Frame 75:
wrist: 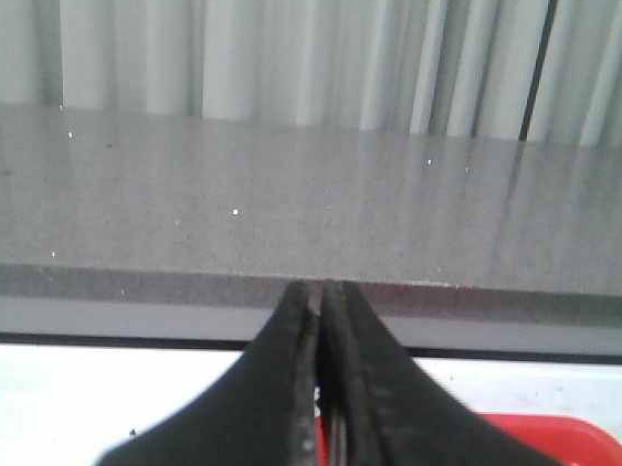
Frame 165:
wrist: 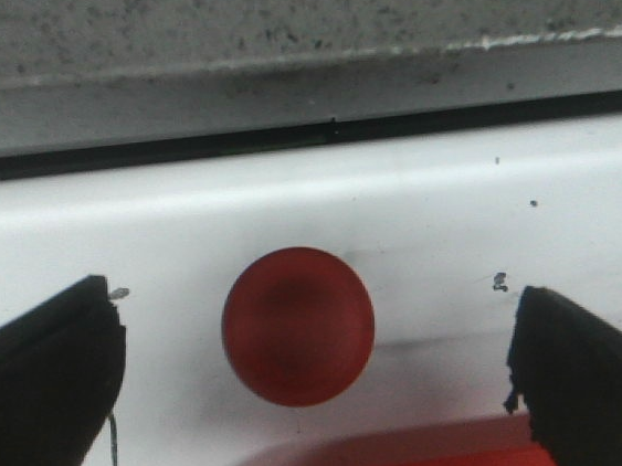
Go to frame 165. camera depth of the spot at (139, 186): 21.9 centimeters
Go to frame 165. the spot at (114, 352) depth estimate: 9.4 centimeters
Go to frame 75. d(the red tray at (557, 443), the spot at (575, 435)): 1.6 centimeters
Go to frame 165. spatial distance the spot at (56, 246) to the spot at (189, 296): 5.5 centimeters
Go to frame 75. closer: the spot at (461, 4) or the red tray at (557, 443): the red tray at (557, 443)
